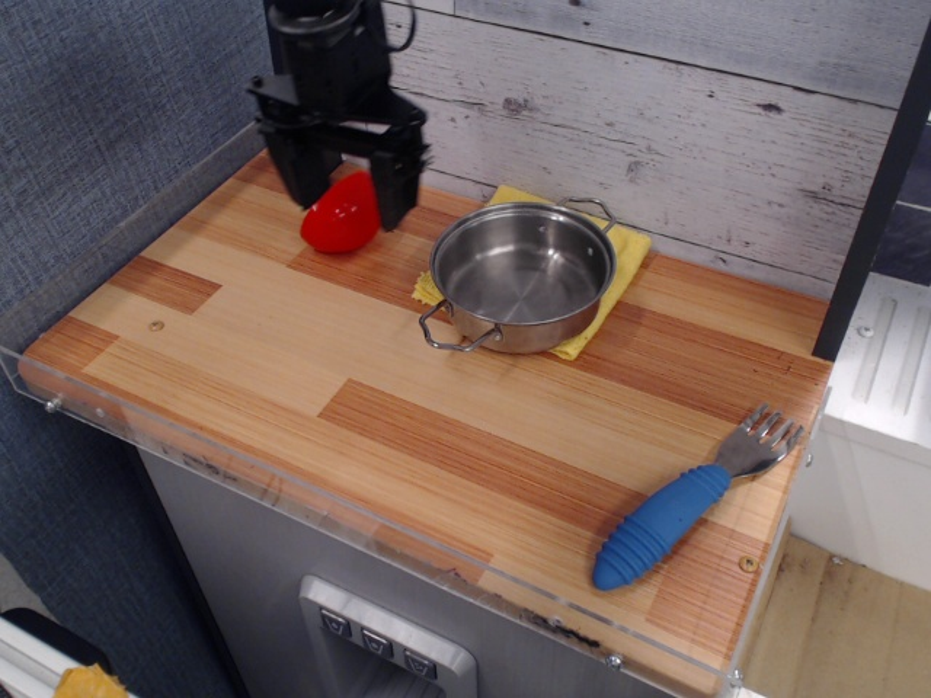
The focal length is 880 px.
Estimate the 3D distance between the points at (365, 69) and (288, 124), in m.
0.05
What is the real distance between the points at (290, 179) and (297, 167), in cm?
0.7
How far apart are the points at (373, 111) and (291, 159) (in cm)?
6.3
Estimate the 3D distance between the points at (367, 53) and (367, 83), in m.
0.01
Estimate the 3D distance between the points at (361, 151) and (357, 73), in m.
0.04
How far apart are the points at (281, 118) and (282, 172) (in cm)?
2.9
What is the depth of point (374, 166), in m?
0.43
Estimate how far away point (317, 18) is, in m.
0.39
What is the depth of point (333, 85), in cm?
40.9
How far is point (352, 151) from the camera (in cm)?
44.3
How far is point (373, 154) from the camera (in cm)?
42.6
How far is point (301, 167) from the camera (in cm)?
47.0
